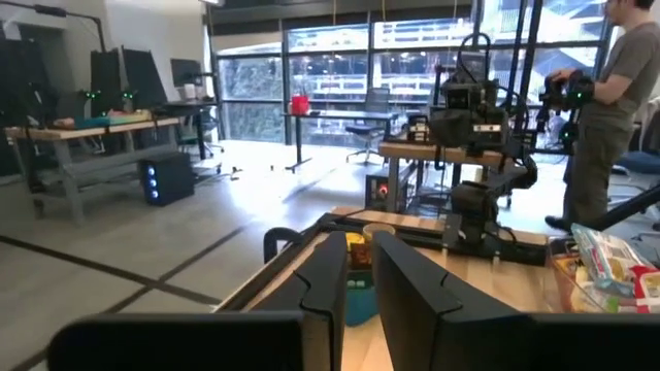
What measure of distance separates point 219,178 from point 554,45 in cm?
446.2

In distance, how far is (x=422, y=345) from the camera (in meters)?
0.064

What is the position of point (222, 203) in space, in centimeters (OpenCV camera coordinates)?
(-118.8, 15.9, 360.7)

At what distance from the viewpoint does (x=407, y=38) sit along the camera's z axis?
14.903ft

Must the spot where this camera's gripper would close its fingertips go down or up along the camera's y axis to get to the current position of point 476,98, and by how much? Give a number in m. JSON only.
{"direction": "up", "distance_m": 0.181}

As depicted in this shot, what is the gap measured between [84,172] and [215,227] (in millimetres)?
1307

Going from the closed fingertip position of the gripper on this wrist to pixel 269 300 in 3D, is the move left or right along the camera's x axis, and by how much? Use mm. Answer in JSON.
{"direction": "left", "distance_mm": 22}

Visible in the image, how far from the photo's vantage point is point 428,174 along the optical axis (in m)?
3.390

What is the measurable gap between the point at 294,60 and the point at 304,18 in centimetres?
61.8

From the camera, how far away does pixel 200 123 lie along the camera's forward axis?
4941 millimetres

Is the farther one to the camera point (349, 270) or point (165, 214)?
point (165, 214)

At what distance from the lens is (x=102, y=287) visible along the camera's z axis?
84.37 inches

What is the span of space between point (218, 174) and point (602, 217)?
4451 millimetres

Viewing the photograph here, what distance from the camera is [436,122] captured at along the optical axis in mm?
559

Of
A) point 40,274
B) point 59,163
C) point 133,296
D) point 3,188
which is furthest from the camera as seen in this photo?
point 3,188

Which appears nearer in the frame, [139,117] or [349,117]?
[139,117]

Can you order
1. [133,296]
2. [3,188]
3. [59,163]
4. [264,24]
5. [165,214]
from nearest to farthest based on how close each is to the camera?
[133,296] → [59,163] → [165,214] → [3,188] → [264,24]

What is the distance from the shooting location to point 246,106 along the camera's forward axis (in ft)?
18.520

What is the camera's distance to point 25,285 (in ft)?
7.047

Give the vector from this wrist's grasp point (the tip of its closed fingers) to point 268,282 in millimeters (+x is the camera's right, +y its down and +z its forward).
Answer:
(-135, 166, 545)

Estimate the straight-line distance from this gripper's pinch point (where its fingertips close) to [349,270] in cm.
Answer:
45.2

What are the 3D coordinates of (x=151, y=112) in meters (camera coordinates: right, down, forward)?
(-1.933, -0.812, 3.539)

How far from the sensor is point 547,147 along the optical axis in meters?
2.001

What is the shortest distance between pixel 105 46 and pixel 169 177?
7.185 feet

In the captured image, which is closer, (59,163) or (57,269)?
(57,269)

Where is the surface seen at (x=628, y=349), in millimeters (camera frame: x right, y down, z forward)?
(32, 17, 36)

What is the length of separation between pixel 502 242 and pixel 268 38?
5275 millimetres
